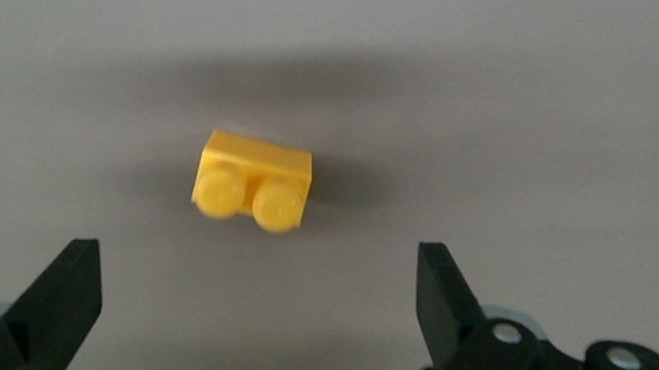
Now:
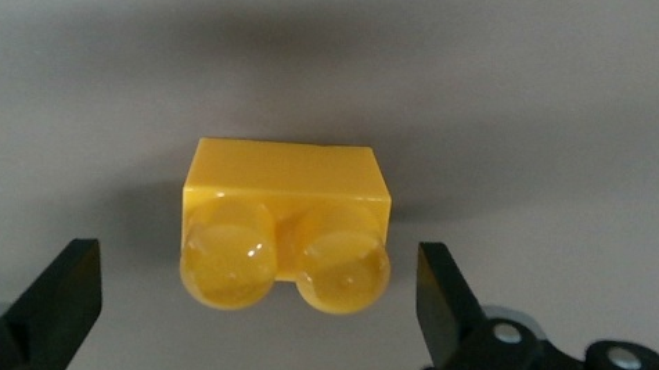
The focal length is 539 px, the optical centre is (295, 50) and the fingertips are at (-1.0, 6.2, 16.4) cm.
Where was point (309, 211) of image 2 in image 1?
[267, 176]
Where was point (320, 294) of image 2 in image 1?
[264, 216]
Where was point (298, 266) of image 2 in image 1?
[255, 201]
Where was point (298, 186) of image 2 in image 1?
[263, 162]
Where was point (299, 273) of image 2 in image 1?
[255, 204]
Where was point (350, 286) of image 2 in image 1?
[280, 214]
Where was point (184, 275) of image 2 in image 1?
[195, 194]
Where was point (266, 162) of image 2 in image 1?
[249, 148]
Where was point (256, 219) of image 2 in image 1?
[238, 174]
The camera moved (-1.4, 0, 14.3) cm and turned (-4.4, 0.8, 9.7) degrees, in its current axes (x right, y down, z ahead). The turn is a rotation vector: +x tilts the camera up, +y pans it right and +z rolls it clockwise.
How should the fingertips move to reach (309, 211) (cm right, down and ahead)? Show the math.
Match in image 1: (267, 176)
Lens distortion: small
With the camera's turn undone = (267, 176) rotated by (4.4, -0.8, -9.7) degrees = (278, 137)
Disparity in y = 137 - 211 = -74 px
Pixels from centre = 137 - 50 = 87 px
Depth = (focal length * move down - pixels from centre * move ahead) / disparity = (539 * 0 - 87 * 14.3) / (-74) = (0 - 1244.1) / (-74) = -1244.1 / (-74) = 16.8 cm
Right of the camera = (x - centre x) * depth / focal length = (309 - 295) * 16.8 / 539 = 0.4 cm
Down from the camera = (y - centre y) * depth / focal length = (211 - 50) * 16.8 / 539 = 5.0 cm
Offset = (right, down, depth) - fingertips = (0.4, 5.0, 16.8) - (-1.0, 6.2, 16.4) = (1.4, -1.2, 0.4) cm
Would the fingertips close on that exact spot? maybe
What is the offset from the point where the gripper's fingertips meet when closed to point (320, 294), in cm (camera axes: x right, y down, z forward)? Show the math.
Match in image 1: (264, 216)
Lens distortion: small
With the camera's turn undone = (264, 216) rotated by (4.4, -0.8, -9.7) degrees = (282, 175)
Disparity in y = 175 - 294 = -119 px
Pixels from centre = 175 - 50 = 125 px
Depth = (focal length * move down - pixels from centre * move ahead) / disparity = (539 * 0 - 125 * 14.3) / (-119) = (0 - 1787.5) / (-119) = -1787.5 / (-119) = 15.0 cm
Right of the camera = (x - centre x) * depth / focal length = (320 - 295) * 15.0 / 539 = 0.7 cm
Down from the camera = (y - centre y) * depth / focal length = (294 - 50) * 15.0 / 539 = 6.8 cm
Offset = (right, down, depth) - fingertips = (0.7, 6.8, 15.0) - (-1.0, 6.2, 16.4) = (1.7, 0.6, -1.4) cm
Would the fingertips close on that exact spot? yes
